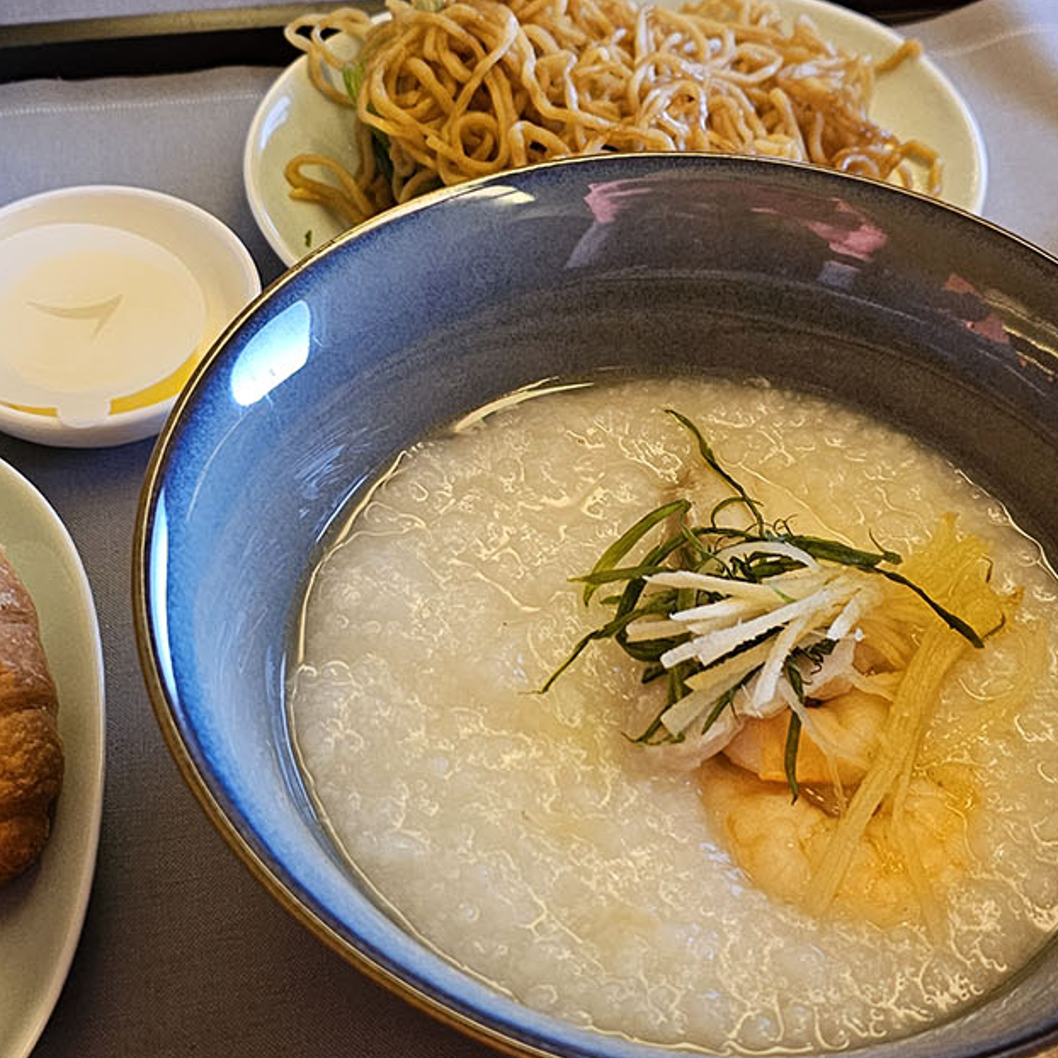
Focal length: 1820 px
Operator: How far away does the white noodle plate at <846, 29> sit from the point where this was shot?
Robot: 15.3 in.
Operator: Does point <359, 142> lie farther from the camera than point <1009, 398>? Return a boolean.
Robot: True
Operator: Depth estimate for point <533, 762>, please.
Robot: 9.9 in.
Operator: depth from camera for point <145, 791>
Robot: 11.0 in.
